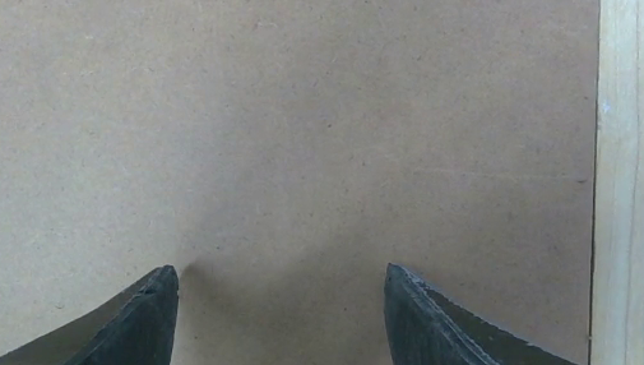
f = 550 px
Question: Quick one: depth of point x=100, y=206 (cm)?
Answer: 16.1 cm

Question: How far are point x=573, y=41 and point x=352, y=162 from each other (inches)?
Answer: 2.9 in

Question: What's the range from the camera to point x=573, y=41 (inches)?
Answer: 6.6 in

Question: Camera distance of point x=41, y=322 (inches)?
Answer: 6.3 in

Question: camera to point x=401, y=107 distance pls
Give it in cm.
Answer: 16.6 cm

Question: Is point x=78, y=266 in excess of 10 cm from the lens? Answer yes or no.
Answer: yes

